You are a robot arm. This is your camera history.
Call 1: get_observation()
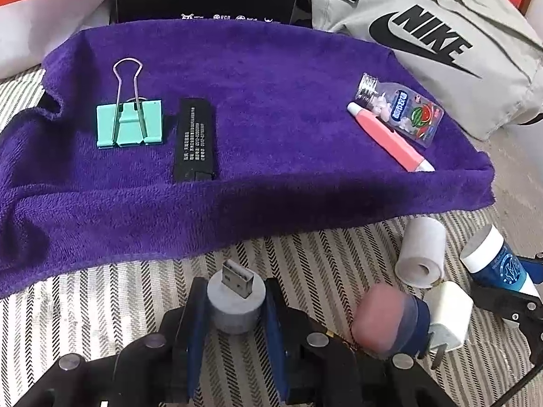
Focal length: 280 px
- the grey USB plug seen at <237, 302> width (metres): 0.02
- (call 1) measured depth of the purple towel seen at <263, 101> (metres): 0.20
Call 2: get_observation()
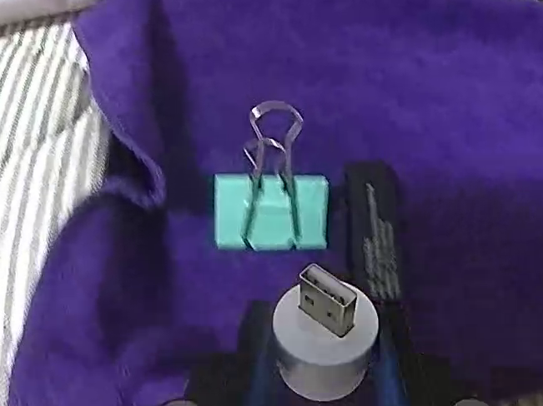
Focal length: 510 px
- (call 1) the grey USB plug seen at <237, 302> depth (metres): 0.10
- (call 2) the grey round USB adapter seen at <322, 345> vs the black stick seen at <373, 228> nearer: grey round USB adapter
